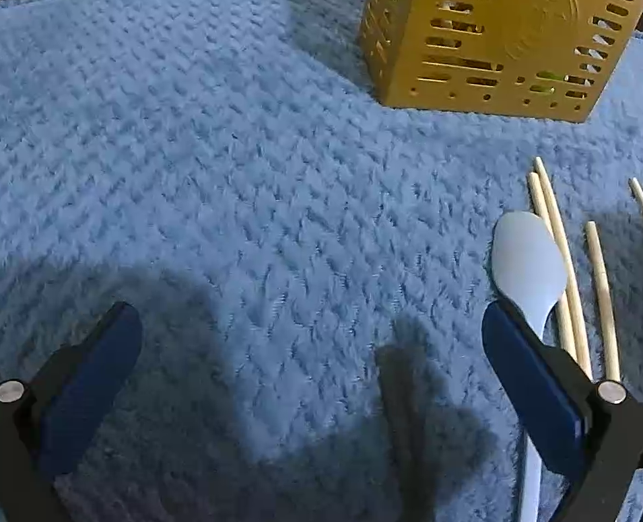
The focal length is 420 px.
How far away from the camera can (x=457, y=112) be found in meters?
0.217

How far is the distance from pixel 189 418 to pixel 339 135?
0.462 feet

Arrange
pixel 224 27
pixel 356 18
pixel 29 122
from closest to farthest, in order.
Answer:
1. pixel 29 122
2. pixel 224 27
3. pixel 356 18

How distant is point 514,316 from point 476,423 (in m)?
0.051

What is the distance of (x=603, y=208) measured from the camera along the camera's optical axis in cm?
19.1

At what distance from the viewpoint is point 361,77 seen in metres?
0.221

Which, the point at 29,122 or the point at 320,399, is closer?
the point at 320,399

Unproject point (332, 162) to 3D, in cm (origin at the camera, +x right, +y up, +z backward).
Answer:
(0.5, 4.4, -18.3)

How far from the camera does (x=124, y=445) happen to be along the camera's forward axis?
112 mm

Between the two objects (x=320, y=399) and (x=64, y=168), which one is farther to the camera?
(x=64, y=168)

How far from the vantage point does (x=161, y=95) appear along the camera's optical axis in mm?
194

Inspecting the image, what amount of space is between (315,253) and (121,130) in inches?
4.45

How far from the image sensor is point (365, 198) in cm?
17.4

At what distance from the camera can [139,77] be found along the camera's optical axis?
0.200 metres

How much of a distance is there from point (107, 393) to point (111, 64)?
0.202 m

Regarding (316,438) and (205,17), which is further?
(205,17)

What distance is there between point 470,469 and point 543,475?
0.032m

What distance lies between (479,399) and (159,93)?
206 millimetres

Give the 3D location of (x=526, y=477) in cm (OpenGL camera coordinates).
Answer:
(7.1, -7.9, -11.9)

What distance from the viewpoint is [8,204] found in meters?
0.149

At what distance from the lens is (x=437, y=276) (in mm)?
159

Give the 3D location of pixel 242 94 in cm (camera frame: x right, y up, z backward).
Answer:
(-4.1, 8.5, -20.1)

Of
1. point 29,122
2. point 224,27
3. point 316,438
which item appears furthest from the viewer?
point 224,27
